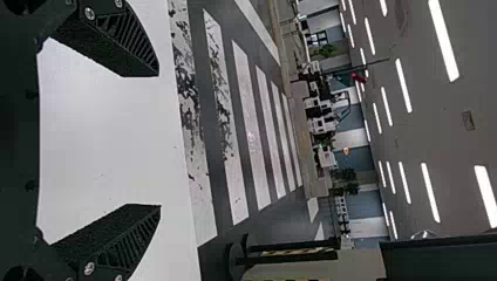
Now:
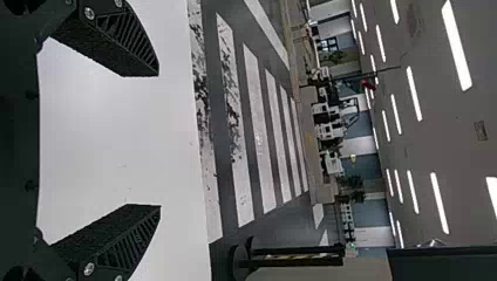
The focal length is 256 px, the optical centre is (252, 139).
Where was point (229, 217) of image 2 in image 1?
[223, 215]
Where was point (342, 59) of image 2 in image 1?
[332, 52]
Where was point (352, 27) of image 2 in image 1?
[341, 20]
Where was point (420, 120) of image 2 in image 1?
[409, 111]
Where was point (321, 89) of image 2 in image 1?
[312, 83]
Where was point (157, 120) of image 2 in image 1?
[137, 123]
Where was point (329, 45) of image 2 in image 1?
[319, 38]
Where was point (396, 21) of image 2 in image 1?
[385, 13]
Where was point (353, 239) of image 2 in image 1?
[348, 231]
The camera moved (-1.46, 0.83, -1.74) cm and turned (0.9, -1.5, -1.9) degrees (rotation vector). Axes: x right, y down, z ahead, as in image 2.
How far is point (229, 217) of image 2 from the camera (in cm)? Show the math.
Match in image 1: (223, 215)
Lens distortion: small
Without the rotation = (223, 215) rotated by (-0.9, 1.5, 1.9) degrees = (227, 218)
Parallax in x = 227 - 229 = -2 px, too small to triangulate
Depth by eye ≈ 226.0 cm
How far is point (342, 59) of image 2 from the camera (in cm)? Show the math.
Match in image 1: (332, 52)
Lens distortion: small
Without the rotation = (332, 52) rotated by (-0.9, 1.5, 1.9) degrees = (342, 59)
Parallax in x = 342 - 342 = 0 px, too small to triangulate
Depth by eye ≈ 1458.6 cm
